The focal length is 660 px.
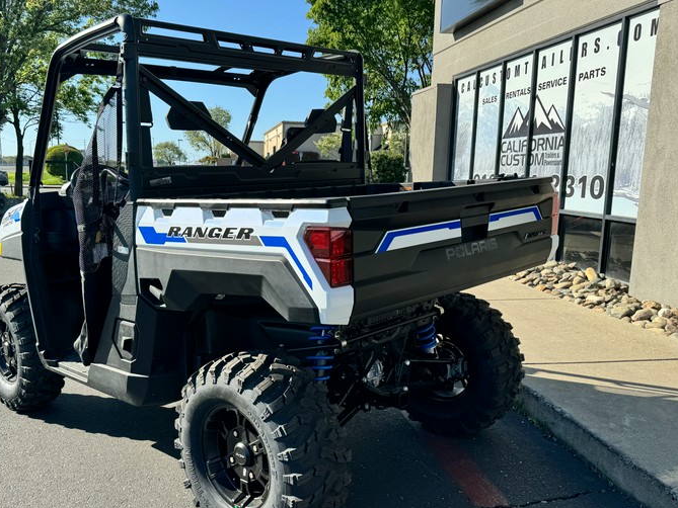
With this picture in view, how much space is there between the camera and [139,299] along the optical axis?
3.21 meters

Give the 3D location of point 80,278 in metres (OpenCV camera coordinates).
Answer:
(-1.63, 0.16, 4.08)

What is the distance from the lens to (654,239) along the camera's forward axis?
23.7ft

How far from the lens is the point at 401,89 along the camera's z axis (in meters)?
26.2

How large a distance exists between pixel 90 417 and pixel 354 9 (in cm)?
2217

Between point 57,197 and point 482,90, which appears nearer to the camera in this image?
point 57,197

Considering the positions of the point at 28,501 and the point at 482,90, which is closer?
the point at 28,501

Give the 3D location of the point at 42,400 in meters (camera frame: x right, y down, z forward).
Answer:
(-2.01, 0.99, 4.31)

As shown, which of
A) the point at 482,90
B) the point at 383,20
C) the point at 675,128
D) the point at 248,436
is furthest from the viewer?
the point at 383,20

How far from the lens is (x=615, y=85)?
27.7ft

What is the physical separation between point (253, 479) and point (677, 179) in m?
5.78

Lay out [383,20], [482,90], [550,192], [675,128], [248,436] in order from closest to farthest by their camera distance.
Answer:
1. [248,436]
2. [550,192]
3. [675,128]
4. [482,90]
5. [383,20]

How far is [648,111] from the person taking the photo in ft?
24.4

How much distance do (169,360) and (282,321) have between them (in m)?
0.66

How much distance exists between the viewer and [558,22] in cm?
960

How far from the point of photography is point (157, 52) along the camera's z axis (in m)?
3.27

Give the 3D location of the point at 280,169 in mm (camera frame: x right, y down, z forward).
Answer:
(-354, -505, 3965)

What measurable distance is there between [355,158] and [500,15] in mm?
7972

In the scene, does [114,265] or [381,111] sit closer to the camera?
[114,265]

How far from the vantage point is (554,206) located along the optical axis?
3.73 m

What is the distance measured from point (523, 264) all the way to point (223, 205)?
1.65 meters

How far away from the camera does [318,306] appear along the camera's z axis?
8.06 feet

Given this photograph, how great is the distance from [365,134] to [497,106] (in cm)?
762
